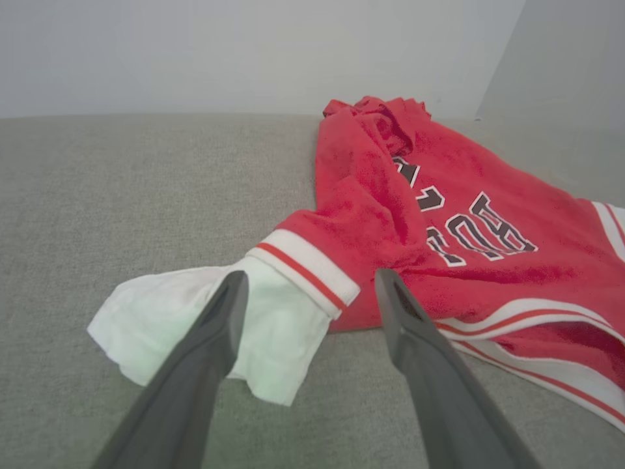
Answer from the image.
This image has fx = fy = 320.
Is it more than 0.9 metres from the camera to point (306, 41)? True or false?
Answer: false
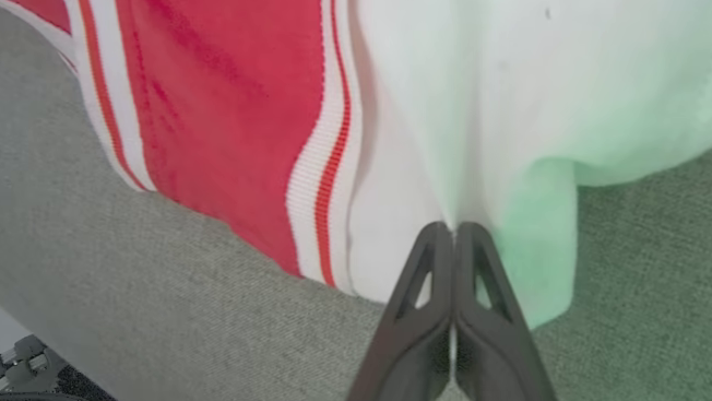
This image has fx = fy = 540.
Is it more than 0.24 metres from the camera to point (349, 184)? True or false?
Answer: false
